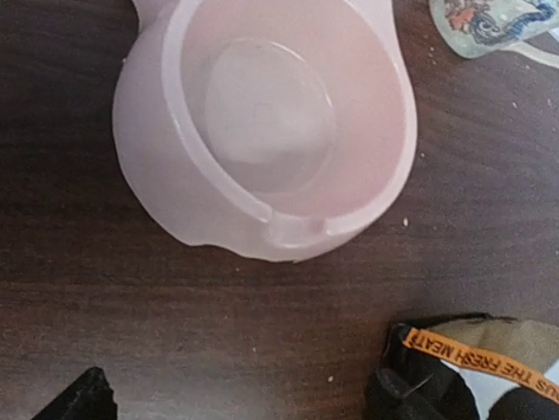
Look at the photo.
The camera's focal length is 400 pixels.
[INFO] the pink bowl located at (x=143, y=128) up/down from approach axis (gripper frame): up by 4.3 cm
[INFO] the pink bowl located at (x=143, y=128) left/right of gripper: left
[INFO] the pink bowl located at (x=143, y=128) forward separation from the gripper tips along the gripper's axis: 9.2 cm
